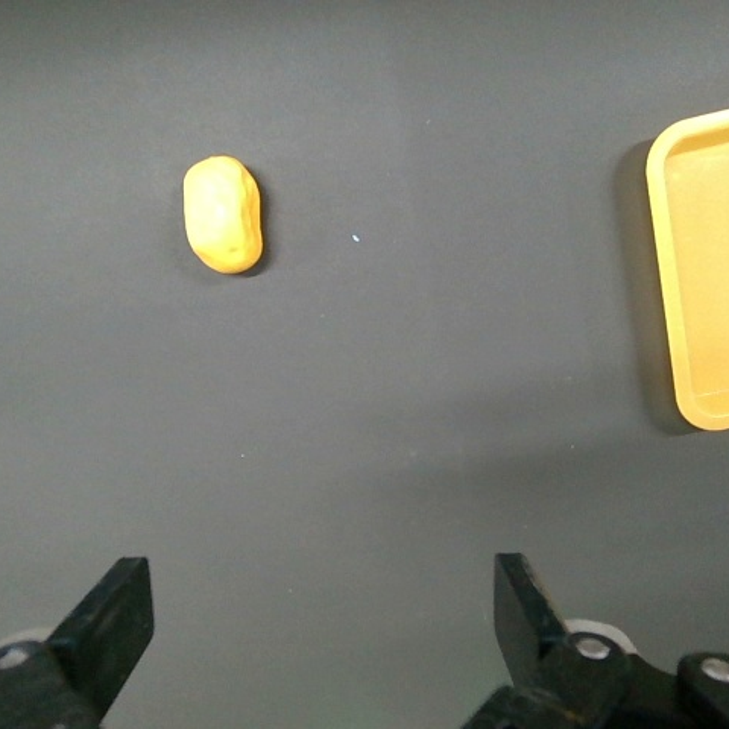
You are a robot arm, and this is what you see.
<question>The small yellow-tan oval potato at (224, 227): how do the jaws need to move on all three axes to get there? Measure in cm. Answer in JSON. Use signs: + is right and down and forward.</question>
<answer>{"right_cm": -10.0, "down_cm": -15.0, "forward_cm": 31.9}</answer>
